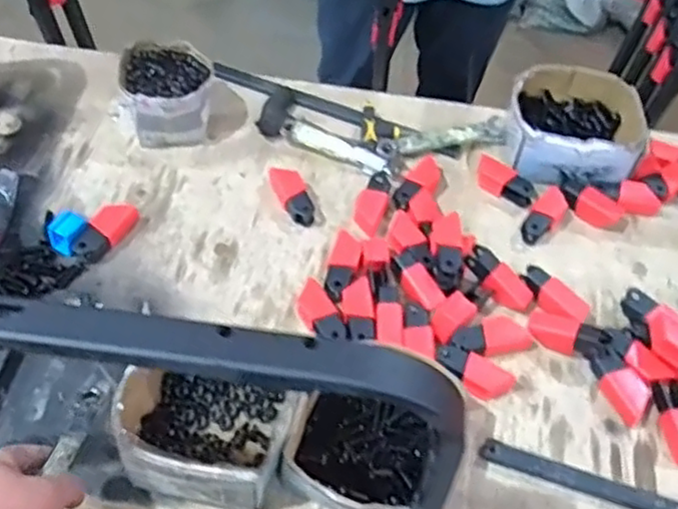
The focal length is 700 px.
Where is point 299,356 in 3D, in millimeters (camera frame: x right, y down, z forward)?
(-23, 60, 410)

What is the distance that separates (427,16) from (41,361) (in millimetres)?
1031

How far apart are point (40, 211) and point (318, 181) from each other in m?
0.353

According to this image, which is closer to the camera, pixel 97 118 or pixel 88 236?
pixel 88 236

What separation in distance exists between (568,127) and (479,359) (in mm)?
427

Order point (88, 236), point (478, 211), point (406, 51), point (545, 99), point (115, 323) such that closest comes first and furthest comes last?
point (115, 323), point (88, 236), point (478, 211), point (545, 99), point (406, 51)

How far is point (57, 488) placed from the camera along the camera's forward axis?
51.4 cm

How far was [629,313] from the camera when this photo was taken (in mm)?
832

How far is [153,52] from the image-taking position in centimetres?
96.2

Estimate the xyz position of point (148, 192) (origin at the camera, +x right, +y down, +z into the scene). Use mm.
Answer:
(-244, -79, 897)

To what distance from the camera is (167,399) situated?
2.344 ft

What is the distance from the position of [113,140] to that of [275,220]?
0.256m

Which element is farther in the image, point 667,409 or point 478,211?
point 478,211

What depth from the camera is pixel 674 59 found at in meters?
0.982

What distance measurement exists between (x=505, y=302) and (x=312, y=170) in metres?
0.309

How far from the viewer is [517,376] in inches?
30.67

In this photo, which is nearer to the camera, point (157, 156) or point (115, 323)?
point (115, 323)

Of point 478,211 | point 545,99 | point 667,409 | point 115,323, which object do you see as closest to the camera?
point 115,323

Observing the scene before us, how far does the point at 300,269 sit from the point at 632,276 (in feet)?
1.374

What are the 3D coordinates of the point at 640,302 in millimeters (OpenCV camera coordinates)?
(357, 56, 829)

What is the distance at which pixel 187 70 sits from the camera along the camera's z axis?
95.5 cm

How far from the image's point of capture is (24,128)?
96.0 centimetres

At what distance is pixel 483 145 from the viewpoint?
3.266 feet
